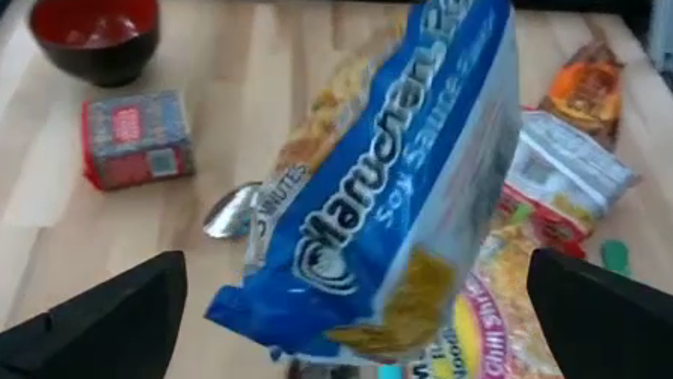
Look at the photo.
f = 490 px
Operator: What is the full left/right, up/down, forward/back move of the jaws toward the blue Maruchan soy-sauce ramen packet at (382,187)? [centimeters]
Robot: Right by 0 cm, up by 2 cm and back by 0 cm
